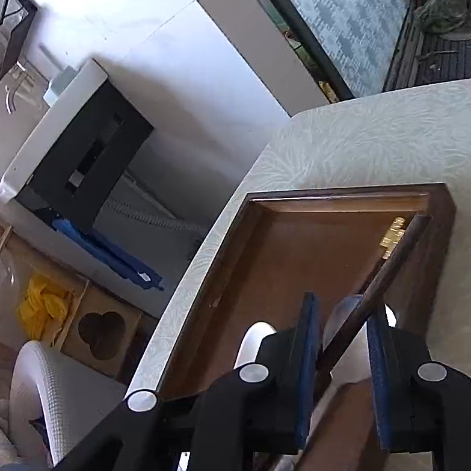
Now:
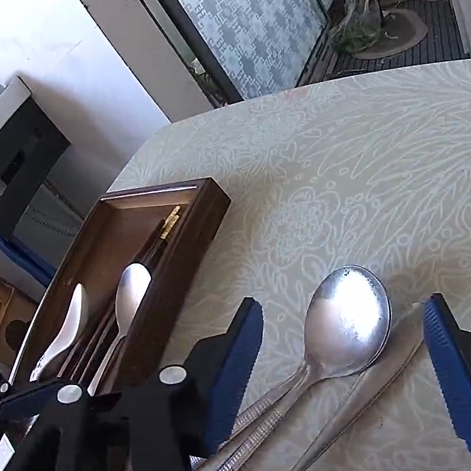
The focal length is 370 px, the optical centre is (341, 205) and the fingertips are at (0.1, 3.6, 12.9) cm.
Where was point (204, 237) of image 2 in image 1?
[437, 255]
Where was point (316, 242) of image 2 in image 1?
out of view
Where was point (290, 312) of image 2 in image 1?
out of view
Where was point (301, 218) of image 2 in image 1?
out of view
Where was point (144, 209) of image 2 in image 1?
[323, 214]
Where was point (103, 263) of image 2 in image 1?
[271, 278]
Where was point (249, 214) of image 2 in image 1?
out of view
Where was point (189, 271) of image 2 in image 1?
[428, 296]
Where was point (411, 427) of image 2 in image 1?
out of view
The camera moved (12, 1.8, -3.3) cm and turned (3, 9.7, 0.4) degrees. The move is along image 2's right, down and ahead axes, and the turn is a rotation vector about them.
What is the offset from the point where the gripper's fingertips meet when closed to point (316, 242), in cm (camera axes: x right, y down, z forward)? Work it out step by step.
Match in image 1: out of view, so can't triangulate
Depth ~ 21.9 cm
Right of the camera = (x - centre x) * depth / focal length = (316 - 341) * 21.9 / 370 = -1.5 cm
Down from the camera = (y - centre y) * depth / focal length = (242 - 205) * 21.9 / 370 = 2.2 cm
From the fingertips = (right, down, depth) - fingertips = (-1.5, 2.2, 21.9) - (0.1, 3.6, 12.9) = (-1.6, -1.4, 9.0) cm
Between the fingers? no
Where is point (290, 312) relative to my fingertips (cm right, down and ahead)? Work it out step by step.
Match in image 1: out of view, so can't triangulate
Depth ~ 19.4 cm
Right of the camera ~ -2.8 cm
Down from the camera ~ 5.8 cm
From the fingertips = (right, down, depth) - fingertips = (-2.8, 5.8, 19.4) - (0.1, 3.6, 12.9) = (-2.9, 2.2, 6.5) cm
Between the fingers? no
